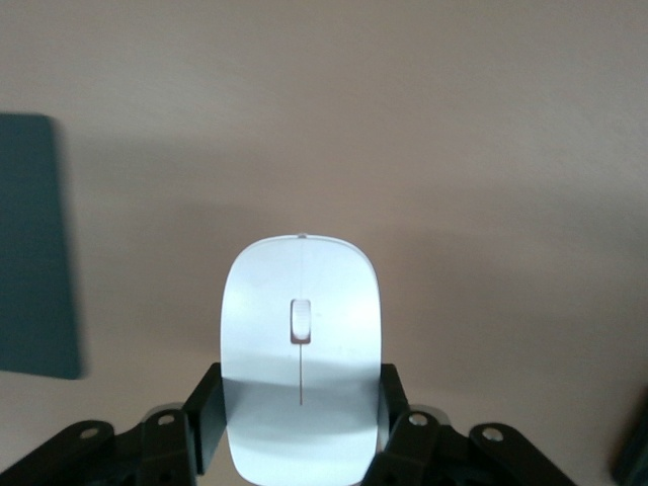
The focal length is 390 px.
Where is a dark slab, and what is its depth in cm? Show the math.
Pixel: (35, 243)
Edges: (42, 115), (42, 376)
Size in pixels = 376 - 115 = 261 px
Actual size: about 20.8 cm
Distance = focal length * actual size / size in pixels = 390 * 20.8 / 261 = 31.1 cm
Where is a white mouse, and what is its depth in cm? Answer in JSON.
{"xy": [301, 333], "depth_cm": 13.8}
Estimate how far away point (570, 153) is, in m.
0.237
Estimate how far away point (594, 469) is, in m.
0.281
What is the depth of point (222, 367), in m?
0.143
